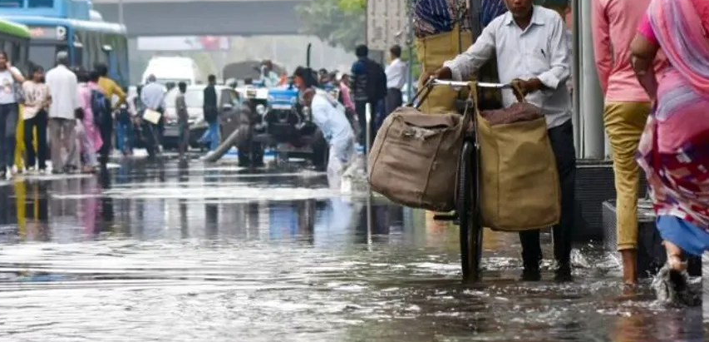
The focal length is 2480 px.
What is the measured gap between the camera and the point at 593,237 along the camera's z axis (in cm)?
1645

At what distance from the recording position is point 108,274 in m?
13.9

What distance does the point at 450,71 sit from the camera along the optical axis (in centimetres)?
1287

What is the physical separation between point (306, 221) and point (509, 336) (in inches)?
423

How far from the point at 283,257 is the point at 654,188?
4642 millimetres

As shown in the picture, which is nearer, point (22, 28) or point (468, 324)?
point (468, 324)

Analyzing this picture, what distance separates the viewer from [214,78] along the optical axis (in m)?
55.2

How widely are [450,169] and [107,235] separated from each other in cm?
639

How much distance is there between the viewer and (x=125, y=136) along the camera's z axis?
180 ft

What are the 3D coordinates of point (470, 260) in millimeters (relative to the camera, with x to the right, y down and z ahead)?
(583, 450, 12425)

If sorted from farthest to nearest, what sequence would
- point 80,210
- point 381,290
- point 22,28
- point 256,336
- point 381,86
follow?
point 22,28 > point 381,86 > point 80,210 > point 381,290 > point 256,336

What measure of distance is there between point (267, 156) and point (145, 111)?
386cm

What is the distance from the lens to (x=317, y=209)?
2280 cm

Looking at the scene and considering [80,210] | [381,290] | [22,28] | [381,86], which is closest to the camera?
[381,290]

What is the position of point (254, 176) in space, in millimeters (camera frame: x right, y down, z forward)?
(-1382, 81, 34297)

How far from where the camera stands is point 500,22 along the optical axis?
13041 mm

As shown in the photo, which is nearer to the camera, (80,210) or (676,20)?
(676,20)

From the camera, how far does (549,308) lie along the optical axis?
35.5ft

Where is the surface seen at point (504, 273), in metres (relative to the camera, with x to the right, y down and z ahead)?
(0.81, 0.55, 13.34)

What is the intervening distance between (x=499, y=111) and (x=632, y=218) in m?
1.02

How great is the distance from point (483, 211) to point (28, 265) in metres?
3.60

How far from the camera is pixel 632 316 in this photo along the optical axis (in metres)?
10.4

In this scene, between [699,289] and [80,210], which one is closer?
[699,289]
